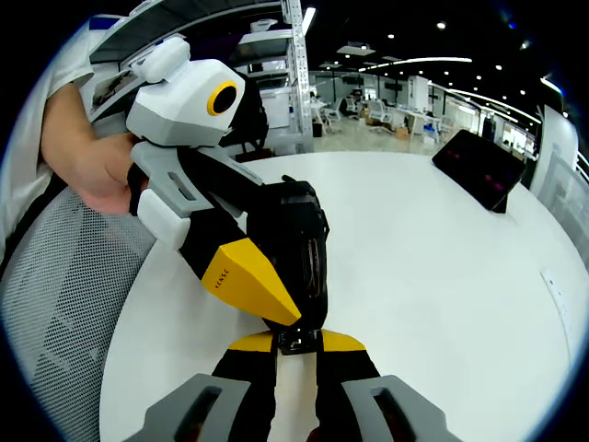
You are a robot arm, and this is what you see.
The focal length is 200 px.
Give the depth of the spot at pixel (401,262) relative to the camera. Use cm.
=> 17.2 cm from the camera.
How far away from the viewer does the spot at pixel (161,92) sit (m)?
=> About 0.066 m from the camera.
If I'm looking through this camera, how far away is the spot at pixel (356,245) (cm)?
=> Looks like 19.6 cm.
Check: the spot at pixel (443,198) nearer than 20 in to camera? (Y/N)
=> Y
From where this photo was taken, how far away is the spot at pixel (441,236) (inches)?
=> 7.6 in.
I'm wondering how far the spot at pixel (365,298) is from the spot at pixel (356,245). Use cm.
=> My estimate is 6.3 cm.
